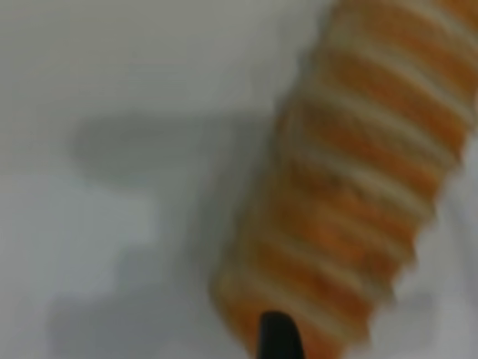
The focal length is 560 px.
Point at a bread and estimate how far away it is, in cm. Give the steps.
Position in the image: (350, 182)
Edge pixels: (273, 133), (435, 209)
Span in pixels = √((435 − 273)² + (209 − 133)²) = 179 px
True span ≈ 6.3 cm
Distance from the camera = focal length × true span / span in pixels = 560 × 6.3 / 179 = 19.7 cm
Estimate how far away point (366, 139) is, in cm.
18.6
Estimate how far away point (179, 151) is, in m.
0.23
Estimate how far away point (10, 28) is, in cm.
22.1
